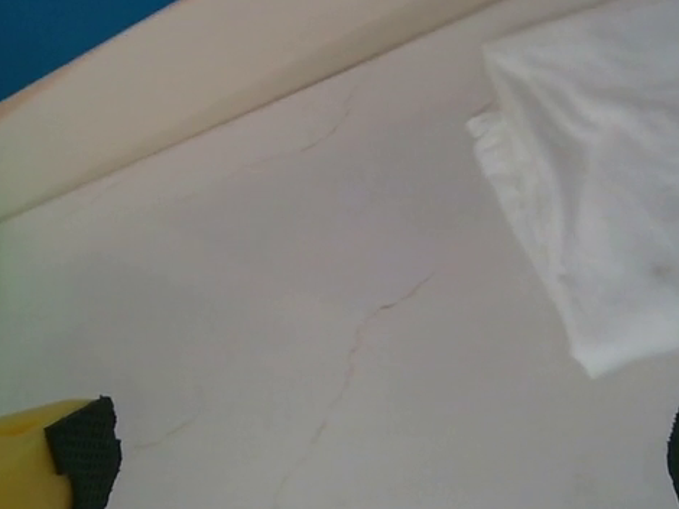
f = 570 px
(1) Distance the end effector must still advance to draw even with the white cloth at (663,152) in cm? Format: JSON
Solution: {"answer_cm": 28.5}
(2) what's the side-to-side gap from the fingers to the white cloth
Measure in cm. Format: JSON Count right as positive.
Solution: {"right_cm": 17.7}
